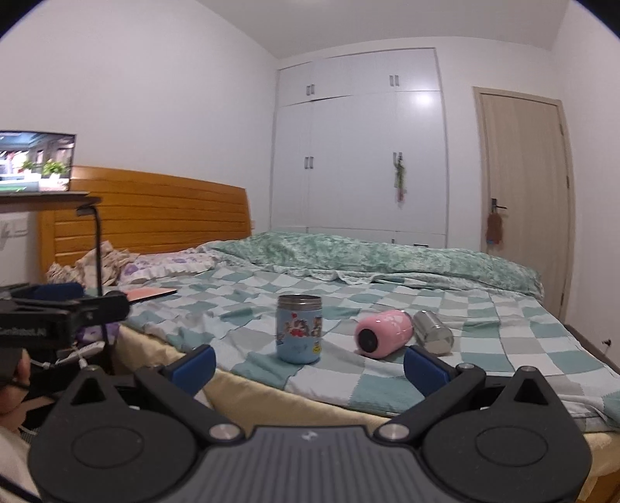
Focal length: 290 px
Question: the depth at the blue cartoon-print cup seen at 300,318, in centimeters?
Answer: Roughly 47.4 cm.

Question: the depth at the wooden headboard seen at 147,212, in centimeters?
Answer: Roughly 153.8 cm.

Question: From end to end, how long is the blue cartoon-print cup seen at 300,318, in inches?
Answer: I make the blue cartoon-print cup seen at 300,318 about 4.7 in.

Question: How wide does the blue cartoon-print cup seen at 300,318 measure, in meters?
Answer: About 0.078 m.

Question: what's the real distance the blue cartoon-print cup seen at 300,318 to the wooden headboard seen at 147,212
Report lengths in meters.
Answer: Approximately 1.536 m.

